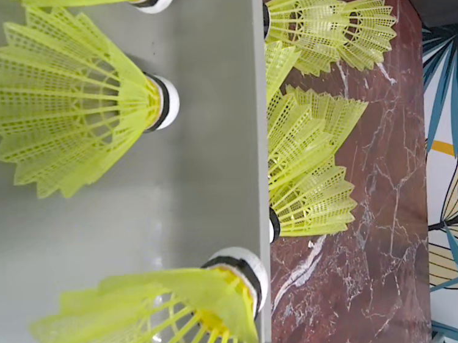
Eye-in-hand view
Query: To list the neon yellow-green shuttlecock at (368, 16) after the neon yellow shuttlecock at (75, 99) when naming things across the image from one edge to the other, which edge, right or left, do you begin at?
Result: left
Query: On a centred gripper, which side is a bumper pad against the neon yellow-green shuttlecock at (368, 16) least needed, left or right?
Result: left
Query: If you convert top-origin pixel y to y-up coordinates using y' = height - y, which has the smaller y', the neon yellow-green shuttlecock at (368, 16) or the neon yellow shuttlecock at (75, 99)?
Result: the neon yellow shuttlecock
Query: Is the neon yellow shuttlecock at (75, 99)'s pixel x-coordinate greater than half the image width?
Result: no
Query: Towing the neon yellow shuttlecock at (75, 99) and the neon yellow-green shuttlecock at (368, 16) away from the lens together, is the neon yellow-green shuttlecock at (368, 16) the trailing one?
Result: no
Query: In a nearest-first ordering of the neon yellow shuttlecock at (75, 99) and the neon yellow-green shuttlecock at (368, 16) by distance from the camera, would placing the neon yellow-green shuttlecock at (368, 16) second be wrong or correct?
Result: correct
